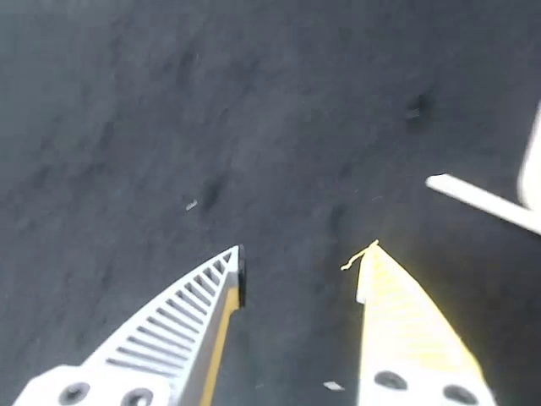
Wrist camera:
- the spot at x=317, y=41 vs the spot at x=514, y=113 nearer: the spot at x=514, y=113
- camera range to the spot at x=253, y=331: 17.4cm
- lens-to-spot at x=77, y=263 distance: 19.7cm
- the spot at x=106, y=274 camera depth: 19.3cm
